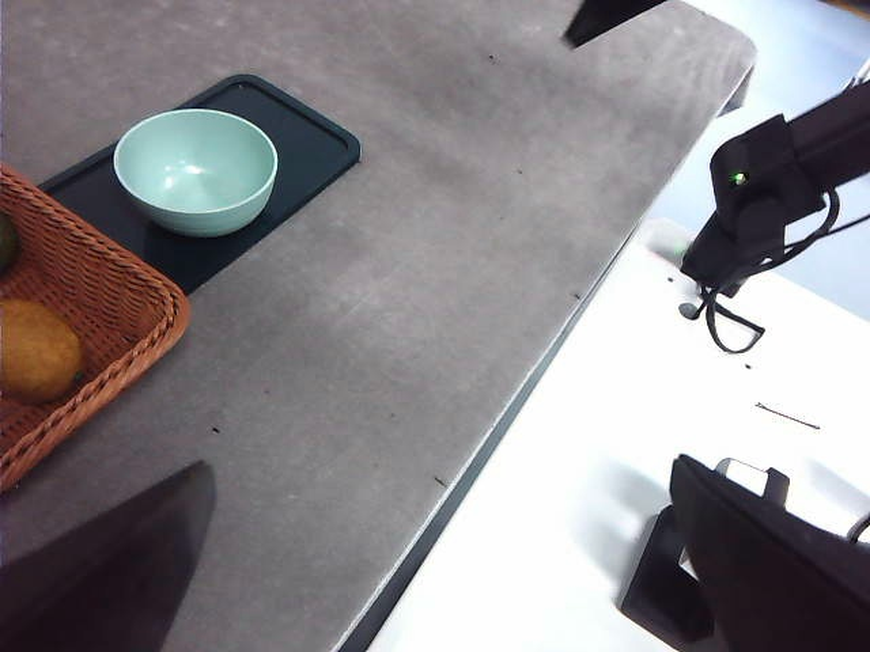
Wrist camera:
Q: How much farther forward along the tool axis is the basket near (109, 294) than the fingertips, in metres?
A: Roughly 0.307 metres ahead of the tips.
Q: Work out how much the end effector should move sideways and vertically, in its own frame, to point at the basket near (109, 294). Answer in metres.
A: Move the gripper 0.235 metres left and 0.058 metres down.
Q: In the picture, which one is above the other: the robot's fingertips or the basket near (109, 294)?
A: The basket near (109, 294) appears above the robot's fingertips in the picture.
